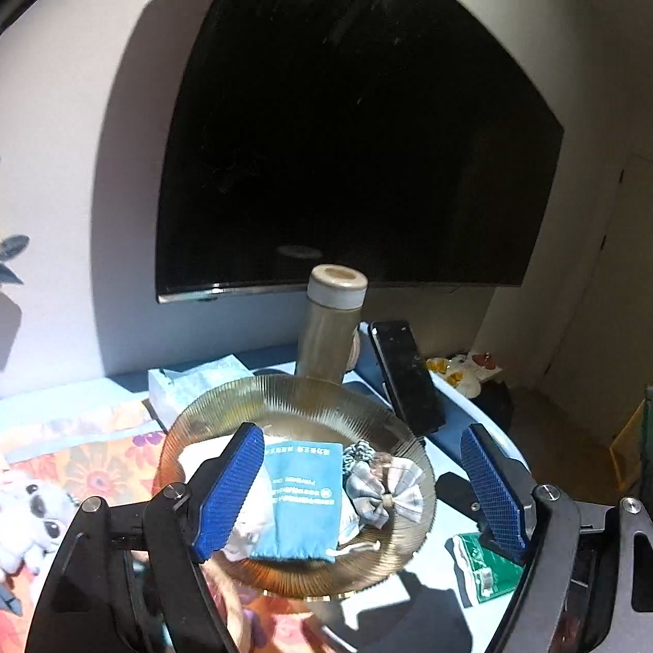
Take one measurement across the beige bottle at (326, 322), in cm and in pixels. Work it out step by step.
Physical span ≈ 6.4 cm
Endpoints: (305, 318), (357, 328)
Span in the image = √((357 − 305)² + (328 − 318)²) = 53 px
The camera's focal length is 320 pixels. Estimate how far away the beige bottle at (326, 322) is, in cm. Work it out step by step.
Distance from the camera = focal length × physical span ÷ span in the image = 320 × 6.4 ÷ 53 = 38.6 cm
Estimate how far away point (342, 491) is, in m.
0.27
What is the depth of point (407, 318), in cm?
78.4
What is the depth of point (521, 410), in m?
2.00
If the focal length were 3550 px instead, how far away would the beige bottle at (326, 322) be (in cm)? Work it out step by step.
Distance from the camera = focal length × physical span ÷ span in the image = 3550 × 6.4 ÷ 53 = 428.7 cm
